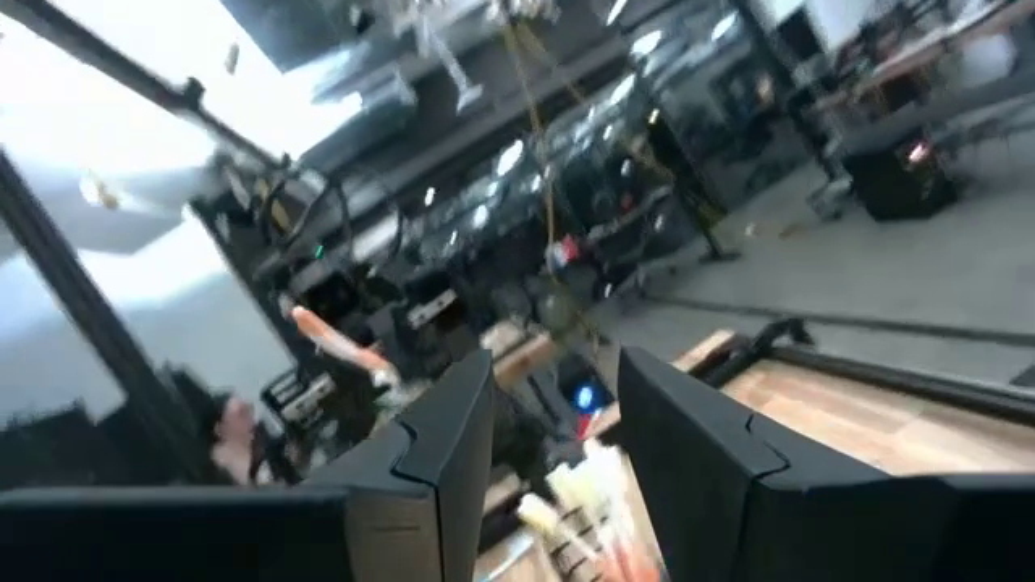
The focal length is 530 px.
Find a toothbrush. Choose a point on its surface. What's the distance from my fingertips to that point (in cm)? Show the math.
Where the fingertips would meet: at (565, 374), depth: about 10.9 cm
Toothbrush: at (537, 511), depth: about 36.5 cm
Forward = object depth - fingertip depth = 36.5 - 10.9 = 25.6 cm
Right of the fingertips: about 0.6 cm
Down from the fingertips: about 14.0 cm
Distance = sqrt(forward^2 + right^2 + down^2) = sqrt(25.6^2 + 0.6^2 + 14.0^2) = 29.2 cm
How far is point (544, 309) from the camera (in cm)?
454.6
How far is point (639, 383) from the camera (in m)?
0.09
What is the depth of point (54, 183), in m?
3.08
